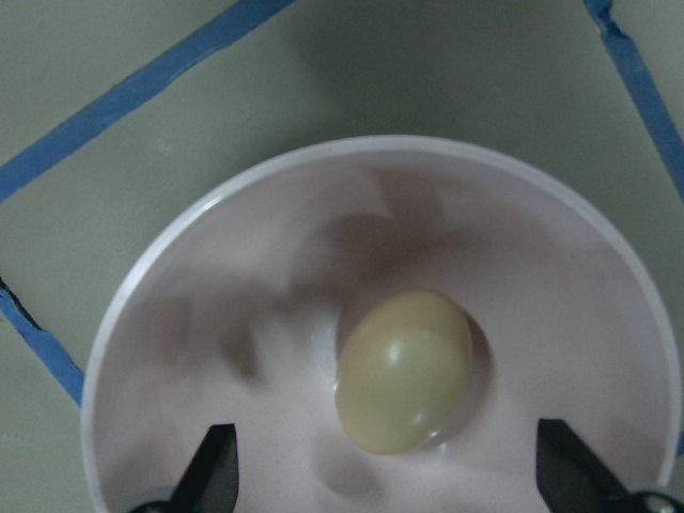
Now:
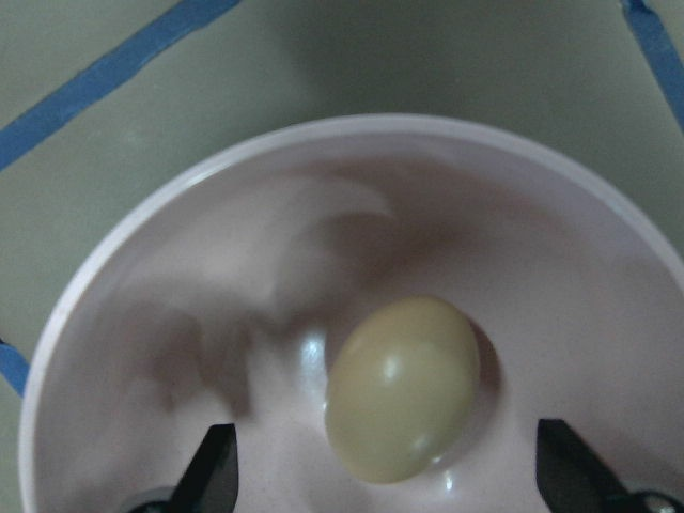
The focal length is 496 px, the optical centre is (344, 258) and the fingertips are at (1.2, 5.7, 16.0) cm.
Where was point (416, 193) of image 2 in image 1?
[416, 199]
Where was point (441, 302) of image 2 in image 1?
[439, 295]
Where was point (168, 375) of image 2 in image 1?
[197, 359]
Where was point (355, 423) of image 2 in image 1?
[363, 398]
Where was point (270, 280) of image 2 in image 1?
[285, 274]
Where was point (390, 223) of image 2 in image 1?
[393, 224]
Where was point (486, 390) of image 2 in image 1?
[478, 373]
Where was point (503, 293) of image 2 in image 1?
[493, 288]
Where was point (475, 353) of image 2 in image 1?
[468, 340]
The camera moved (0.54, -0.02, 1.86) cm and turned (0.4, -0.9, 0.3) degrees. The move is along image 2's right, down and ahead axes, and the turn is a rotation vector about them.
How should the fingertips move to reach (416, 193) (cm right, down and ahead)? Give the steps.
Same point in image 1: (416, 199)
Lens distortion: small
Without the rotation = (416, 199) rotated by (-0.4, 0.9, -0.3) degrees = (424, 202)
Parallax in y = 202 - 193 = 9 px, too small to triangulate
Estimated depth ≈ 14.2 cm
Right of the camera = (x - centre x) × depth / focal length = (416 - 344) × 14.2 / 496 = 2.1 cm
Down from the camera = (y - centre y) × depth / focal length = (193 - 258) × 14.2 / 496 = -1.9 cm
Offset = (right, down, depth) - fingertips = (2.1, -1.9, 14.2) - (1.2, 5.7, 16.0) = (0.9, -7.6, -1.8) cm
Between the fingers? no
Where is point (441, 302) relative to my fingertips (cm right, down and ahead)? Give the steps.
Same point in image 1: (439, 295)
Lens distortion: small
Without the rotation = (439, 295) rotated by (-0.4, 0.9, -0.3) degrees = (447, 298)
Parallax in x = 447 - 441 = 6 px, too small to triangulate
Estimated depth ≈ 14.8 cm
Right of the camera = (x - centre x) × depth / focal length = (441 - 344) × 14.8 / 496 = 2.9 cm
Down from the camera = (y - centre y) × depth / focal length = (302 - 258) × 14.8 / 496 = 1.3 cm
Offset = (right, down, depth) - fingertips = (2.9, 1.3, 14.8) - (1.2, 5.7, 16.0) = (1.7, -4.4, -1.2) cm
Between the fingers? no
